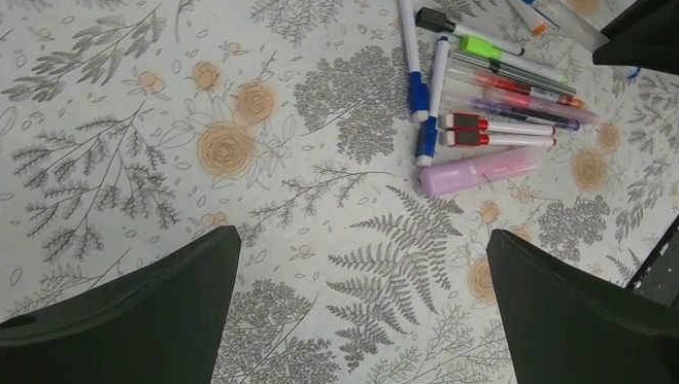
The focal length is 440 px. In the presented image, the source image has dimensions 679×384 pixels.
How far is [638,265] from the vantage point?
410 mm

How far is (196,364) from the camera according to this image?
0.12 m

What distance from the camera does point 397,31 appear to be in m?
0.36

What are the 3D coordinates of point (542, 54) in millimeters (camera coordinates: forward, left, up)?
(394, -189, 128)

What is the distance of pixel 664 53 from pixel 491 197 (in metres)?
0.16

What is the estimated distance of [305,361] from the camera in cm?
33.2

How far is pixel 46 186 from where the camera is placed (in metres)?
0.30

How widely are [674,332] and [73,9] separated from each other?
364mm

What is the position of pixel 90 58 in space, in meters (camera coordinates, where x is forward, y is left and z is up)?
(0.307, 0.168, 0.091)

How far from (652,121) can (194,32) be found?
1.430ft

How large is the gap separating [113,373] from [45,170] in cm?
26.9

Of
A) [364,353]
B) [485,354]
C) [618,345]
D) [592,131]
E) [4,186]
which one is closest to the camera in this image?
[618,345]

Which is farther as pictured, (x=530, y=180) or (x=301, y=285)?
(x=530, y=180)

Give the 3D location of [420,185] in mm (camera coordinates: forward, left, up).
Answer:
(359, -67, 5)

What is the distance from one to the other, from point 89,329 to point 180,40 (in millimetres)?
289

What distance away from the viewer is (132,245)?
308mm

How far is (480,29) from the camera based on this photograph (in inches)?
14.96

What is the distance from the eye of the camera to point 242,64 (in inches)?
13.00

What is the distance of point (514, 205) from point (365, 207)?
0.450 feet

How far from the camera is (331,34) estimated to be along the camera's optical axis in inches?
13.66

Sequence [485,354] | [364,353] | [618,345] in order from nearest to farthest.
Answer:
[618,345]
[364,353]
[485,354]

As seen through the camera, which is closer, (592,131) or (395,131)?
(395,131)

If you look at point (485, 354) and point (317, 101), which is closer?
point (317, 101)
